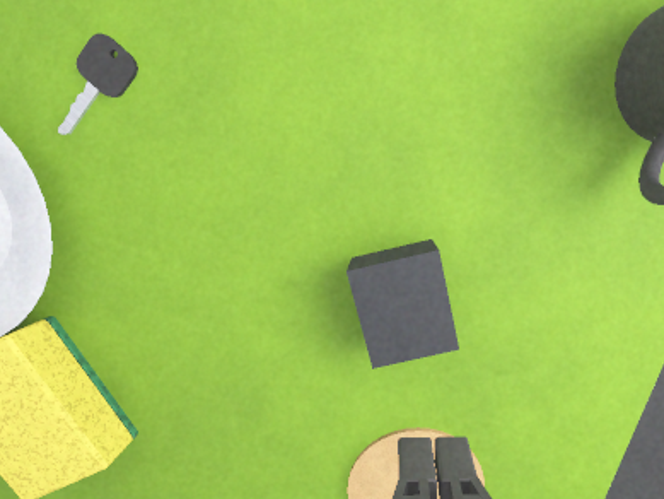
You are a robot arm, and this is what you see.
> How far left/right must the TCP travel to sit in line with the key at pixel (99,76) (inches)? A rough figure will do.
Taken left-right from the claw, the key at pixel (99,76) is located 7 in to the left.
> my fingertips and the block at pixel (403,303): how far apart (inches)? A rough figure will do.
From the fingertips, the distance to the block at pixel (403,303) comes to 5 in.
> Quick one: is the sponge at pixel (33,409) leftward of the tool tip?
Yep
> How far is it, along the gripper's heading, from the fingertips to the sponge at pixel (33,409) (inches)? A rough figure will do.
The approach-axis offset between the TCP and the sponge at pixel (33,409) is 5 in.
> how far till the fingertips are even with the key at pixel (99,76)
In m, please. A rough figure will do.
The forward distance from the fingertips along the gripper's axis to the key at pixel (99,76) is 0.15 m.
